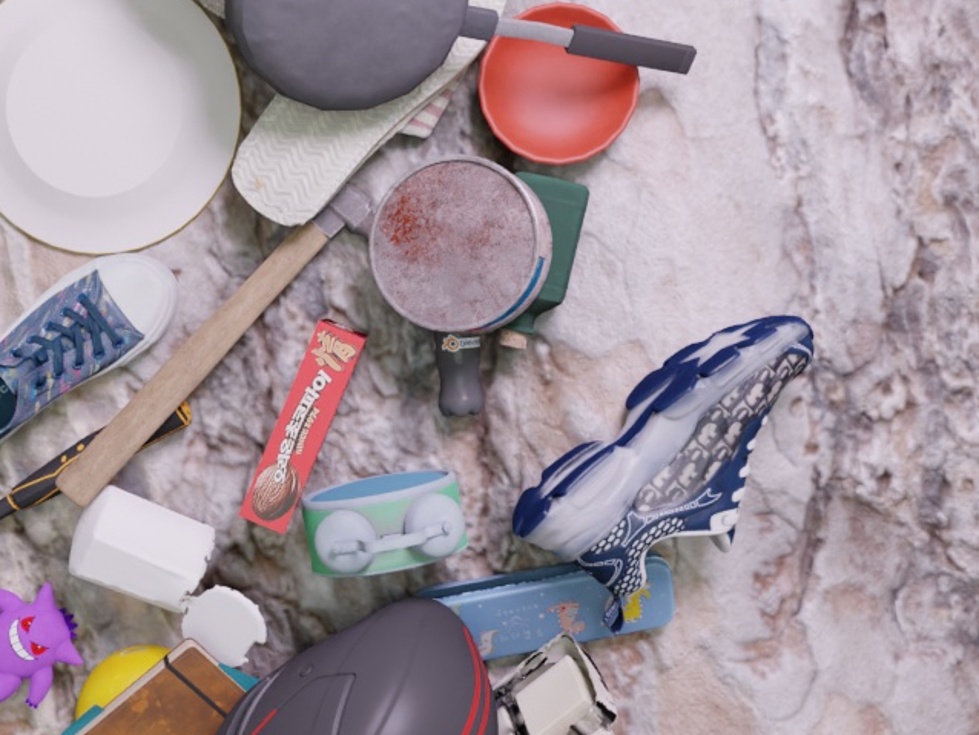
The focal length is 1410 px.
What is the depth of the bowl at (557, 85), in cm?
108.8
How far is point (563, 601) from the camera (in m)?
1.09
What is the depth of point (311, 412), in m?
1.05
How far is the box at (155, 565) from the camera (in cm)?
110.2
